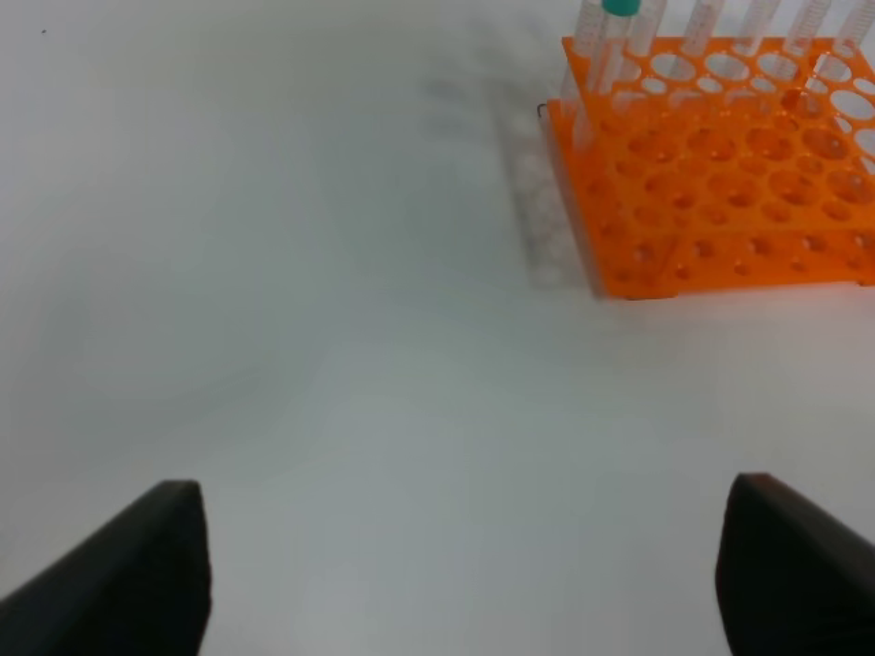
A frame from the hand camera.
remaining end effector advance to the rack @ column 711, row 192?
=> 34.9 centimeters.
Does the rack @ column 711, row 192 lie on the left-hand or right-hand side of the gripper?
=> It's right for the rack @ column 711, row 192.
